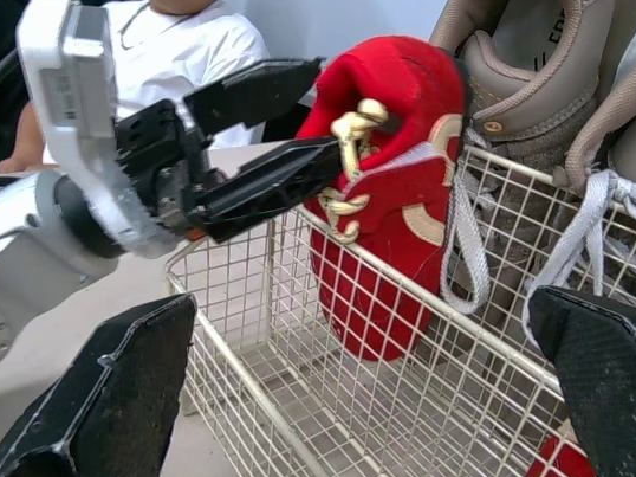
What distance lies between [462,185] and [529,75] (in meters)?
0.055

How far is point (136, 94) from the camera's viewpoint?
89.8 cm

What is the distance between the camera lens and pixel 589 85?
7.61 inches

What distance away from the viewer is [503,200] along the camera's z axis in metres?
0.219

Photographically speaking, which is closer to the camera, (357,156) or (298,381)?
(357,156)

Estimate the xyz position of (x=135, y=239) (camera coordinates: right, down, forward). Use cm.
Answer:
(-7.8, 0.1, 19.8)

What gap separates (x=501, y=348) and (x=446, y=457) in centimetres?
16.9

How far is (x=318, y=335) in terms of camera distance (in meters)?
0.334

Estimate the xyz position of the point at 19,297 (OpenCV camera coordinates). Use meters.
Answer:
(-0.135, 0.027, 0.208)

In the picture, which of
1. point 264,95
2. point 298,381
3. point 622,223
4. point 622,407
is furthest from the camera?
point 298,381

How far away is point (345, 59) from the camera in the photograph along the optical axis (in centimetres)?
19.6

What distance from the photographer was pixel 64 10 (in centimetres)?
15.4

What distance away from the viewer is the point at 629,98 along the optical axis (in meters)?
0.169

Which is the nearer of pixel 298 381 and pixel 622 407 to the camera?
pixel 622 407

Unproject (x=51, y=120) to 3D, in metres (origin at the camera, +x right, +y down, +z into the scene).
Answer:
(-0.094, -0.041, 0.163)

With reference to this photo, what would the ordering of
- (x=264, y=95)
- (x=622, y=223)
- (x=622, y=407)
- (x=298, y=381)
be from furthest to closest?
(x=298, y=381), (x=264, y=95), (x=622, y=223), (x=622, y=407)

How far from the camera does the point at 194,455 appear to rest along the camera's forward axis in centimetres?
26.1

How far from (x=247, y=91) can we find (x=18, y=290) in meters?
0.141

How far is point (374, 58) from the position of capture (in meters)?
0.191

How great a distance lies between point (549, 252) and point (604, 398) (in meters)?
0.147

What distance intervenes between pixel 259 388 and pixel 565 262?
0.414 feet

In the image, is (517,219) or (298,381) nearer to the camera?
(517,219)

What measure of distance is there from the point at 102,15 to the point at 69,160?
5.3 centimetres
